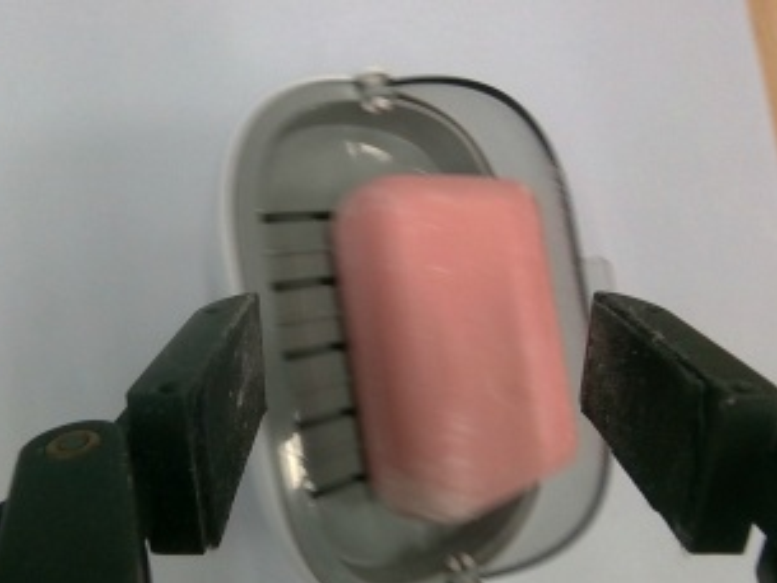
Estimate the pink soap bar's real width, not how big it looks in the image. ~4.9 cm
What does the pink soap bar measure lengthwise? ~7.5 cm
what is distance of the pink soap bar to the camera ~12.1 cm
